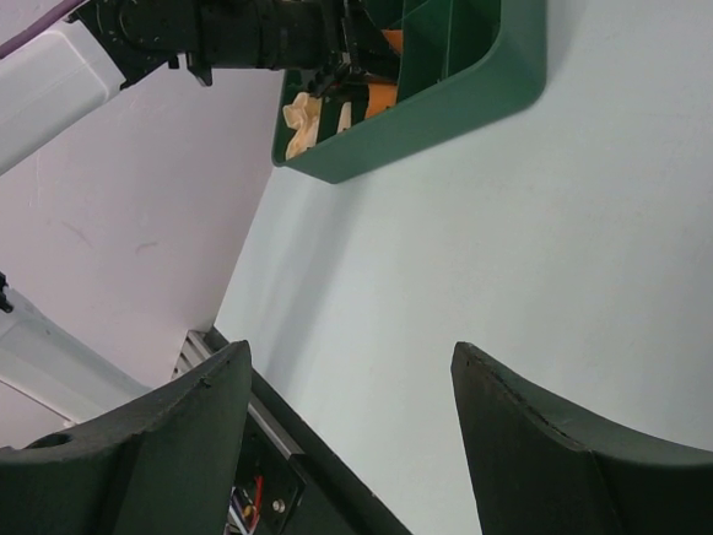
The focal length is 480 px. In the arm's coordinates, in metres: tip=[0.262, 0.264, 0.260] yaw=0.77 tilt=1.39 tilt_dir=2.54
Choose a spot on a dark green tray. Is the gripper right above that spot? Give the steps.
Dark green tray: pixel (501, 80)
Going straight down, the gripper lands at: (642, 432)
Gap right in the image ≈ -0.019 m
Gap up in the image ≈ 0.271 m
Image right, in the arm's axes = (cos(yaw), sin(yaw)) = (cos(0.77), sin(0.77)) = (0.718, 0.696)
Image up, in the arm's axes = (-sin(yaw), cos(yaw)) = (-0.696, 0.718)
Move = gap right × image right + gap up × image up = -0.019 × (0.718, 0.696) + 0.271 × (-0.696, 0.718) = (-0.202, 0.181) m
New position = tip + move = (0.262, 0.264) + (-0.202, 0.181) = (0.060, 0.445) m
Length of the move = √((-0.202)² + 0.181²) = 0.271 m
Lined up (within 0.02 m)? 0.271 ≥ 0.02, so no
